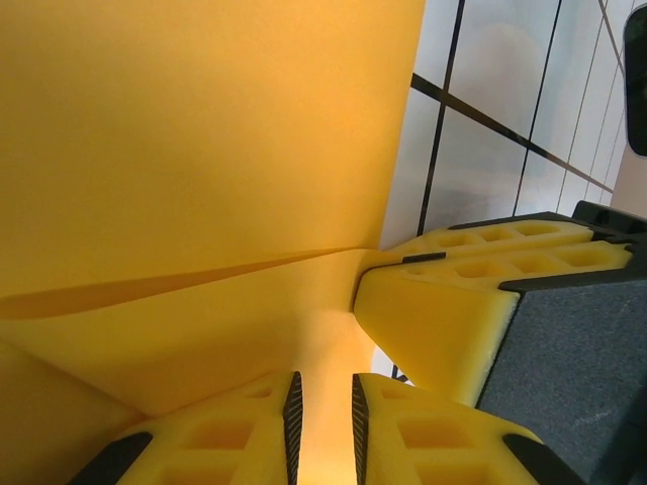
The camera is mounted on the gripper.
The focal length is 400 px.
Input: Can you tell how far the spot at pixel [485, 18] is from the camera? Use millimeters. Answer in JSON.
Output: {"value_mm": 137}
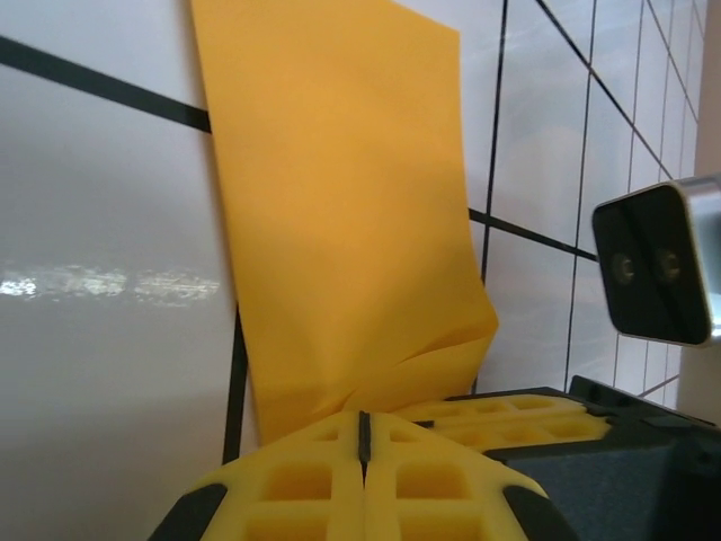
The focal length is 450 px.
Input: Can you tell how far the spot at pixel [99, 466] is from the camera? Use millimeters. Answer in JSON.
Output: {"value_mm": 74}
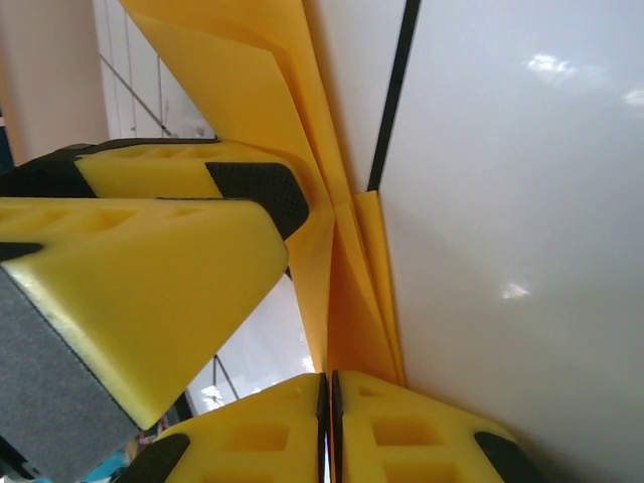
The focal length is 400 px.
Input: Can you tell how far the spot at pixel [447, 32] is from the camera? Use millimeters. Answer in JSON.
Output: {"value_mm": 64}
